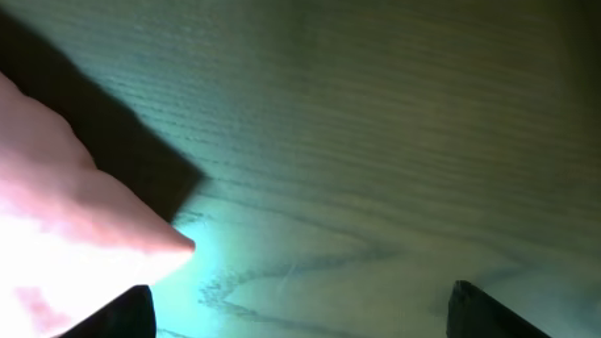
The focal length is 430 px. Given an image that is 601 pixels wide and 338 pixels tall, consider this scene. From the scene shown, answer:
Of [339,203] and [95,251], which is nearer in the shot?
[95,251]

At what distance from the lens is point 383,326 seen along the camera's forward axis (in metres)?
0.261

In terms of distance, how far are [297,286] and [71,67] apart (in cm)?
16.1

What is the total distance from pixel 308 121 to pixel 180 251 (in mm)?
87

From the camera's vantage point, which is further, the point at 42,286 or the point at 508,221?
the point at 508,221

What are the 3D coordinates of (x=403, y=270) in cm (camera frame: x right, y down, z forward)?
(6.0, 5.9, 25.0)

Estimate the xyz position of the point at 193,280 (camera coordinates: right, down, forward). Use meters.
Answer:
(-0.058, 0.061, 0.234)

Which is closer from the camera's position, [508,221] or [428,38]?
[428,38]

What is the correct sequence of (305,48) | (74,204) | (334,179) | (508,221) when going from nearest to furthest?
(74,204), (305,48), (334,179), (508,221)

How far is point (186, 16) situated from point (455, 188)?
167 millimetres

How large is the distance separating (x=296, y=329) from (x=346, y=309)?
1.25 inches

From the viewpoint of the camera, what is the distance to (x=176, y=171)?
0.700 feet

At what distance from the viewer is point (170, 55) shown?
0.196m

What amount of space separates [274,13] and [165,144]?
0.267 feet

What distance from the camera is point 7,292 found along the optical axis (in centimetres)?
19.7

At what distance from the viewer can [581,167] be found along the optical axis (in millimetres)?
246

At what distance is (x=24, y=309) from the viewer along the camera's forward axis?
0.661ft

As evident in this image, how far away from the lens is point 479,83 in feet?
0.725

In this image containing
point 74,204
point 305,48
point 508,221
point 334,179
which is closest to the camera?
point 74,204

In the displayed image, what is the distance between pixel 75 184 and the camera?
184 millimetres

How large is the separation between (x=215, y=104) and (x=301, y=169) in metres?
0.055

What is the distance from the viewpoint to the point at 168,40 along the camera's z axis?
0.193m

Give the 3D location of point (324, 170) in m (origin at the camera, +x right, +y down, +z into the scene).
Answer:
(0.012, 0.001, 0.224)
